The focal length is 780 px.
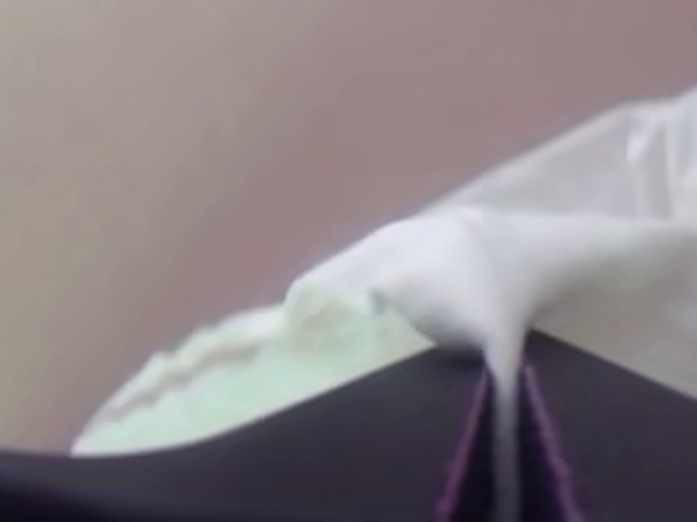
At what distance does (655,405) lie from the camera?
0.07m

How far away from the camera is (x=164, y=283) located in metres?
0.33

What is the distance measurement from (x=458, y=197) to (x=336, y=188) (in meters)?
0.05

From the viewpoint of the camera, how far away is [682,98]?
0.30 m

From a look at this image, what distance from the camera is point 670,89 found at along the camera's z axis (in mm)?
307

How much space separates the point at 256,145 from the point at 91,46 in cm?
11.2

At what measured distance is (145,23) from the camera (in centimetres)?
36.8

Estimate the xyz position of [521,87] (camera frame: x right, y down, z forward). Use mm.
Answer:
(73, -74, 322)

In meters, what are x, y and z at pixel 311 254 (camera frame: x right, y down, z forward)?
(-0.015, -0.003, 0.323)

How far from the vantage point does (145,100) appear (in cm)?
35.7

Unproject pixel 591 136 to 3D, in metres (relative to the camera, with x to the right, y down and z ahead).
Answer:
(0.098, -0.050, 0.301)

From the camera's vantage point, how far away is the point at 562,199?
300 mm

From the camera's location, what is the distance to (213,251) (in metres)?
0.33

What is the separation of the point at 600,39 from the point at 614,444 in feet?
0.97

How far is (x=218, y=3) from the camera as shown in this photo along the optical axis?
14.24 inches

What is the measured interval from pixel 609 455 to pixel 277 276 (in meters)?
0.27
